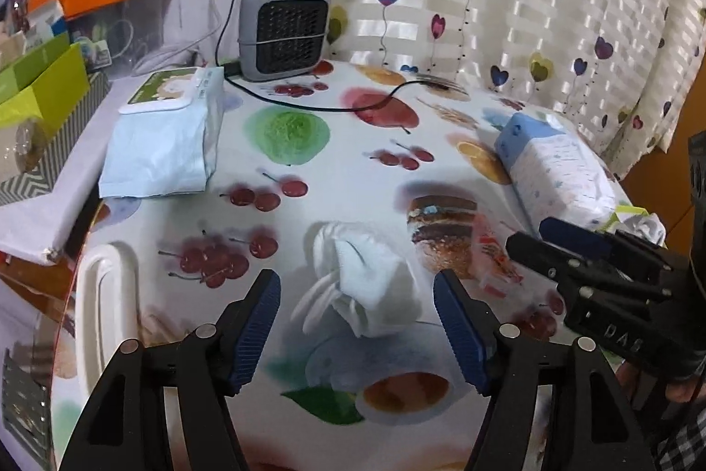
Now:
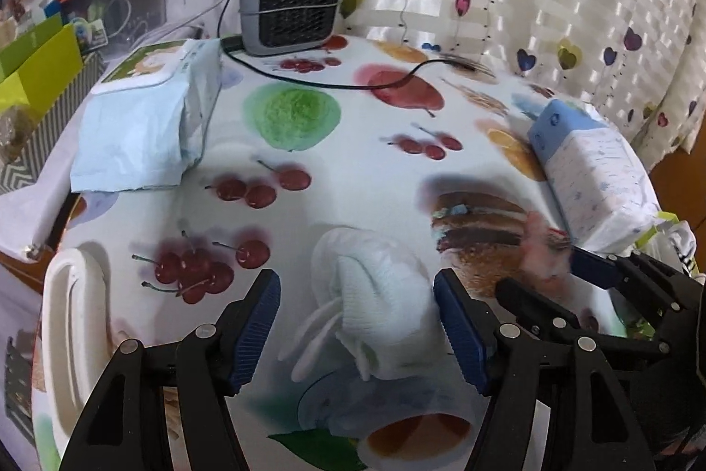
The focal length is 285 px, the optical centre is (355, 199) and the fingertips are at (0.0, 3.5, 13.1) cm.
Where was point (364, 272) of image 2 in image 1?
[354, 250]
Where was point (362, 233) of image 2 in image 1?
[352, 225]
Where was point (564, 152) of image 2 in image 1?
[525, 158]
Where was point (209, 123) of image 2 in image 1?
[218, 141]
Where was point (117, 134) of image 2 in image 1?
[147, 149]
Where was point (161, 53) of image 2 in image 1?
[177, 79]
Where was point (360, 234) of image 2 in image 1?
[350, 225]
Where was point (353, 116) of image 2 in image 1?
[340, 135]
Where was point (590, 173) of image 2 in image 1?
[546, 174]
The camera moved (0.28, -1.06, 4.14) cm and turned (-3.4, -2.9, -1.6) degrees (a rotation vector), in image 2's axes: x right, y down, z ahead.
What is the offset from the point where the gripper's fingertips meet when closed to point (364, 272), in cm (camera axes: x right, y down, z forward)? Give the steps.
Match in image 1: (354, 250)
Lens distortion: small
With the camera's turn undone = (354, 250) rotated by (3.4, 2.9, 1.6) degrees = (367, 233)
Parallax in y = 233 − 272 = -39 px
Pixels from centre = 233 − 199 = 34 px
Depth = (focal length × move down − pixels from centre × move ahead) / parallax = (285 × (-1.06) − 34 × 4.14) / (-39) = (-302.1 − 140.76) / (-39) = -442.86 / (-39) = 11.4 cm
Right of the camera = (x − centre x) × depth / focal length = (364 − 355) × 11.4 / 285 = 0.4 cm
Down from the camera = (y − centre y) × depth / focal length = (272 − 199) × 11.4 / 285 = 2.9 cm
Offset = (right, down, depth) − fingertips = (0.4, 2.9, 11.4) − (0.0, 3.5, 13.1) = (0.4, -0.6, -1.7) cm
Between the fingers? yes
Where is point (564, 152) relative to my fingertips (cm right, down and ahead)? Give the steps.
Match in image 1: (525, 158)
Lens distortion: too large to triangulate
Estimated depth ≈ 20.0 cm
Right of the camera ≈ 18.5 cm
Down from the camera ≈ -4.2 cm
Offset = (right, down, depth) − fingertips = (18.5, -4.2, 20.0) − (0.0, 3.5, 13.1) = (18.5, -7.7, 6.9) cm
Between the fingers? no
